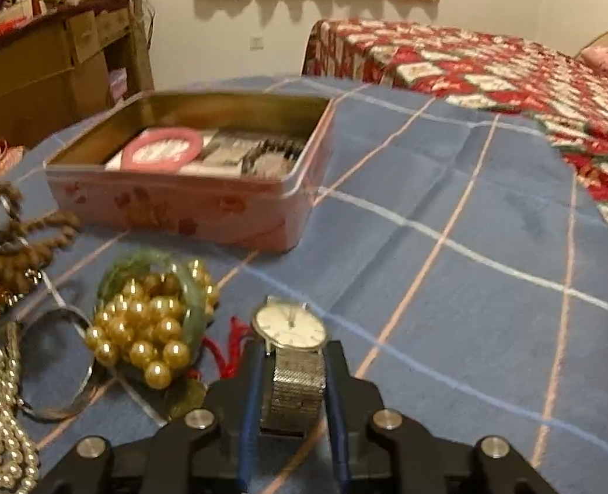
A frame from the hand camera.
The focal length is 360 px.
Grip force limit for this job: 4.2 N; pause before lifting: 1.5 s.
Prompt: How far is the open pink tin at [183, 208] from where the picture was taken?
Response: 20.3 cm

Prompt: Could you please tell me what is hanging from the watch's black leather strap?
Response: The strap is silver metal mesh, not black leather.

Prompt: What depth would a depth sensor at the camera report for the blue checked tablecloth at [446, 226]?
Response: 22.8 cm

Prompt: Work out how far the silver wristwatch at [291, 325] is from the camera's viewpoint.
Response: 12.2 cm

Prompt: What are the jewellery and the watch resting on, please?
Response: They are resting on a blue cloth with a pattern of pale and orange lines.

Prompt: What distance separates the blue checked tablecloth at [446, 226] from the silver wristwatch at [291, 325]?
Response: 15.2 cm

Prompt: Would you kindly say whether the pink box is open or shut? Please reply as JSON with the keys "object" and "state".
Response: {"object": "pink box", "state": "open"}

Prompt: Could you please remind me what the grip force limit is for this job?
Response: The grip force limit for this job is 4.2 N.

